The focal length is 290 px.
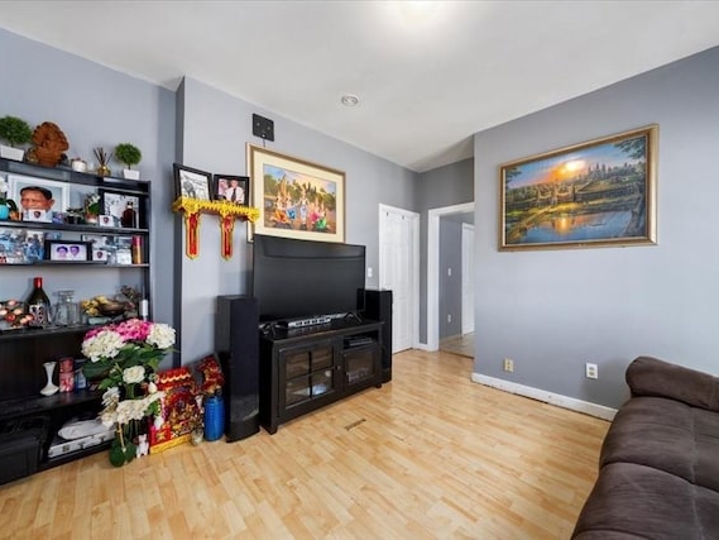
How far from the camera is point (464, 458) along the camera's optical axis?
185cm

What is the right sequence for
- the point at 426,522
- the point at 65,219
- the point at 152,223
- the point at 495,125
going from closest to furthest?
the point at 426,522 < the point at 65,219 < the point at 152,223 < the point at 495,125

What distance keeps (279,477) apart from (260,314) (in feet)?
3.70

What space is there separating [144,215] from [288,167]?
4.23 ft

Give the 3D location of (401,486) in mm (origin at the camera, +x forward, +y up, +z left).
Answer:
(1621, -1217, -239)

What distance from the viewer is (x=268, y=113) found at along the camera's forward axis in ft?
9.07

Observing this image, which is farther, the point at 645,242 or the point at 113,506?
the point at 645,242

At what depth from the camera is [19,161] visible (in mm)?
1748

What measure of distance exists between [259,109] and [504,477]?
339cm

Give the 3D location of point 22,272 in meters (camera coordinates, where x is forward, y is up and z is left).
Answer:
(1.91, -0.02, 2.16)

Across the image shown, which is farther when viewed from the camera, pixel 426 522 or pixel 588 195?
pixel 588 195

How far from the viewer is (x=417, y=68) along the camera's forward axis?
2.15 m

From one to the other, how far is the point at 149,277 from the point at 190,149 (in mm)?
1043

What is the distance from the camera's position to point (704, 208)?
1939 millimetres

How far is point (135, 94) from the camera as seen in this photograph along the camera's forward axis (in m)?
2.33

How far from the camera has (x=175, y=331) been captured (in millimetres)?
2162

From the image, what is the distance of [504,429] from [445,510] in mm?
993

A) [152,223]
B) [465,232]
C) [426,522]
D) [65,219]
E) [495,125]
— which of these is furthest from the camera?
[465,232]

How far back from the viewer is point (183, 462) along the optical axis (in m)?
1.85

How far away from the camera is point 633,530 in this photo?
816 millimetres

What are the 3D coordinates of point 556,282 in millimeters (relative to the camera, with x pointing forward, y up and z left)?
(2580, -115, -1800)

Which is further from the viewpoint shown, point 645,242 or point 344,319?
point 344,319

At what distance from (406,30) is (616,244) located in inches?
88.2
